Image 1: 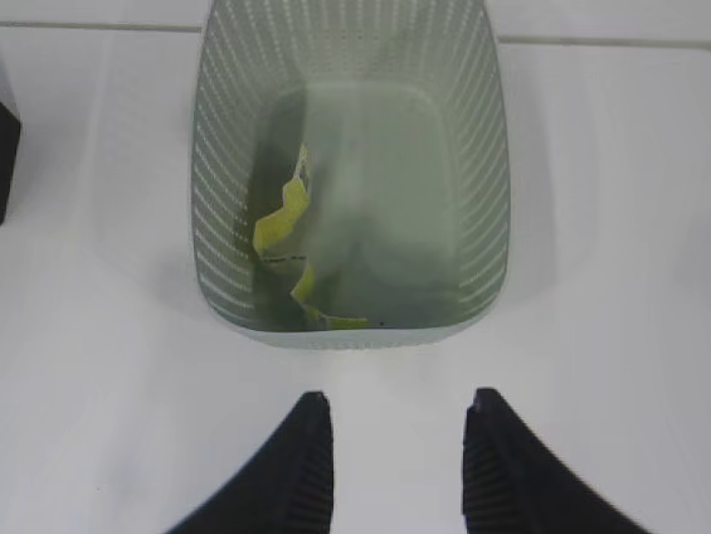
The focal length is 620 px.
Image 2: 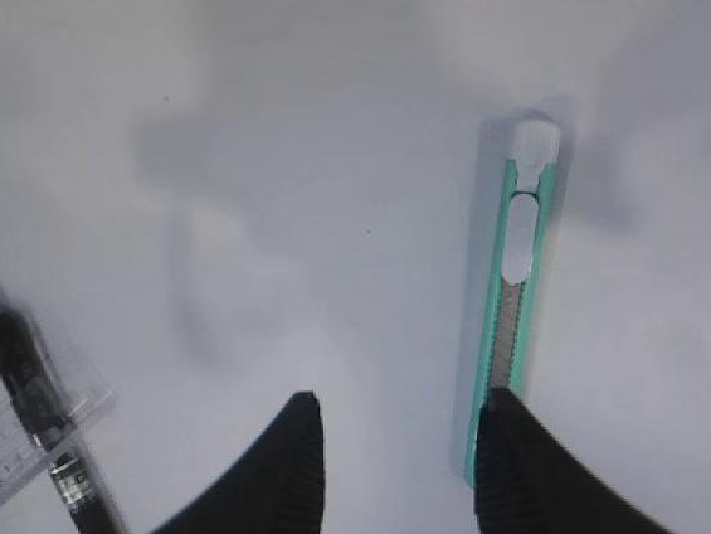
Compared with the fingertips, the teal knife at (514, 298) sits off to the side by 0.040m to the right.
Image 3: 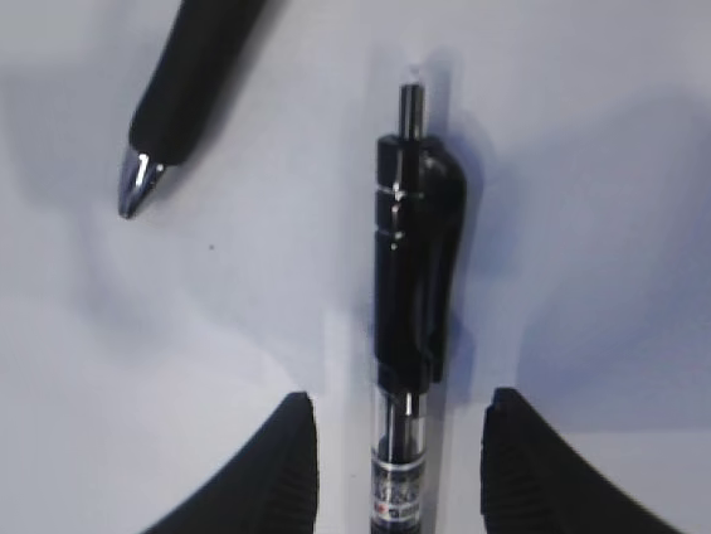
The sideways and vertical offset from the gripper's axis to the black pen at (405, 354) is 0.002m to the right and 0.012m up.
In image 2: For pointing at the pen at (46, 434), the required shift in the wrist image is down.
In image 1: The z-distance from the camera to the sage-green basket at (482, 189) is 0.350m.
